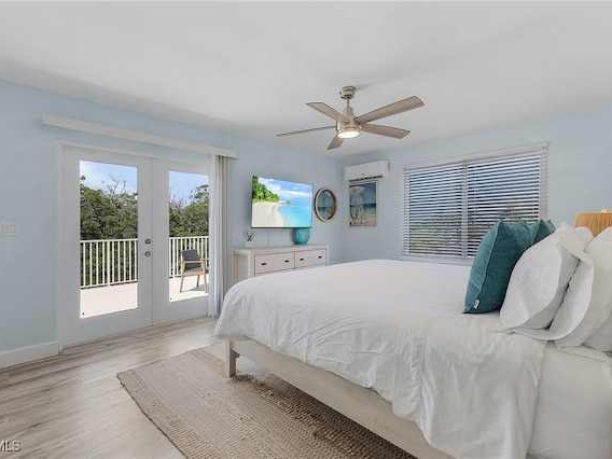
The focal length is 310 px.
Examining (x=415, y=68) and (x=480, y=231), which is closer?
(x=415, y=68)

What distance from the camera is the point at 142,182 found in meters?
3.40

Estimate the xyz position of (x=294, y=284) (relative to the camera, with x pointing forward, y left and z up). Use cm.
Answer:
(209, 8, -38)

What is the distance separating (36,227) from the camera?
2.66 meters

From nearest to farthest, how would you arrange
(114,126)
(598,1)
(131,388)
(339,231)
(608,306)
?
(608,306)
(598,1)
(131,388)
(114,126)
(339,231)

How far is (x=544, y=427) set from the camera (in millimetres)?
1036

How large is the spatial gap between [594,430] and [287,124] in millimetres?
3542

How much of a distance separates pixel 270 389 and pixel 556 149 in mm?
3974

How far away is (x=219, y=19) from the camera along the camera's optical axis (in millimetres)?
1811

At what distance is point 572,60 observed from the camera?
2378mm

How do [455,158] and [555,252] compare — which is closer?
[555,252]

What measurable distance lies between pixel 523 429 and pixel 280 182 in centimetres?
395

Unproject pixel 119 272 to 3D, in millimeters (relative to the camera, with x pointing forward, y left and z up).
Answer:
(3235, 2050, -464)

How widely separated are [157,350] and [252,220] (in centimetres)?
204

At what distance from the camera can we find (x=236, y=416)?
1880 mm

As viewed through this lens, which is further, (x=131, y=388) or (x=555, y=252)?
(x=131, y=388)

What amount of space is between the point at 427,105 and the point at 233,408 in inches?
126

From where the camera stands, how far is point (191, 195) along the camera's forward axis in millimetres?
3857

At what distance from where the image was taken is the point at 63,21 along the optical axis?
1778 millimetres

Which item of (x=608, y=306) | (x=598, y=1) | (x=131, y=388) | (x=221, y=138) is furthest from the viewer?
(x=221, y=138)

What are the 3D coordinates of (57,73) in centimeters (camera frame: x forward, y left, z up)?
(238, 203, 127)

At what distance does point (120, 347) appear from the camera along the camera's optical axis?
2899 mm

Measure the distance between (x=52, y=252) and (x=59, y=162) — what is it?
0.86 meters
